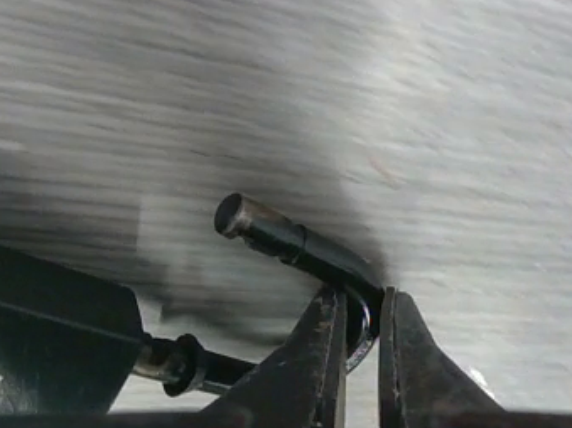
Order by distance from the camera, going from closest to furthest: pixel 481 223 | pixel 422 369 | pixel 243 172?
pixel 422 369, pixel 243 172, pixel 481 223

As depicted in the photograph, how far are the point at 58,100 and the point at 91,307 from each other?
0.036 m

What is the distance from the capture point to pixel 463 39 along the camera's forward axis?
0.119 metres

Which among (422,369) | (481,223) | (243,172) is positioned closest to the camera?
(422,369)

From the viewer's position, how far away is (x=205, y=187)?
12.6cm

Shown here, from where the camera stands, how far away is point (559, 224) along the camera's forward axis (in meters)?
0.152

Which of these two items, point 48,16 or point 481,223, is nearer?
point 48,16

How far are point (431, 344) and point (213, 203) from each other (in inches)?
1.96

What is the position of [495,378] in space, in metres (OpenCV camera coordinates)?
(0.060, 0.047, 0.183)

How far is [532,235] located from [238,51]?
84 millimetres

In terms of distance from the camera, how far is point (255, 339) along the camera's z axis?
0.153 meters

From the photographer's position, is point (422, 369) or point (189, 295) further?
point (189, 295)

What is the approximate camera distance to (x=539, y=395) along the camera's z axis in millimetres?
194

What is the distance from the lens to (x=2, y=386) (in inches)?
4.41

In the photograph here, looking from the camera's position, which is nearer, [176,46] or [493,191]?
[176,46]

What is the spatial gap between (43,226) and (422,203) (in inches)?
2.92

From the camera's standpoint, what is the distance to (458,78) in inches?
4.84

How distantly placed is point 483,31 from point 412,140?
0.025m

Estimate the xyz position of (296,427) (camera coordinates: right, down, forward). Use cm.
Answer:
(0.1, 2.4, 7.3)

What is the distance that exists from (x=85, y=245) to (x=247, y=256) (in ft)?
0.102

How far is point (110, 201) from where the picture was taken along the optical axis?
0.124 meters

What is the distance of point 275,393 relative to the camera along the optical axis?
0.086m

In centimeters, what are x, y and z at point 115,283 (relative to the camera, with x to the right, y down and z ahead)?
(-3.2, 1.4, 13.2)
